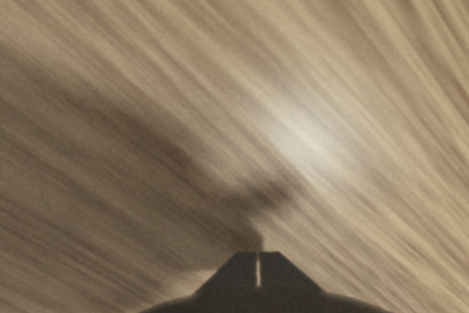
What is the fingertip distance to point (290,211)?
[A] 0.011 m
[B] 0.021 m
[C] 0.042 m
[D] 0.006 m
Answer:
B
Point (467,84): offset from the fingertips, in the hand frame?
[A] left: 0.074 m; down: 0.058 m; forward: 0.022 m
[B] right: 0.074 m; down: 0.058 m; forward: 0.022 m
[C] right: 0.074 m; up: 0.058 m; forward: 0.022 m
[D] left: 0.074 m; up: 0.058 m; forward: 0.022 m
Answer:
C
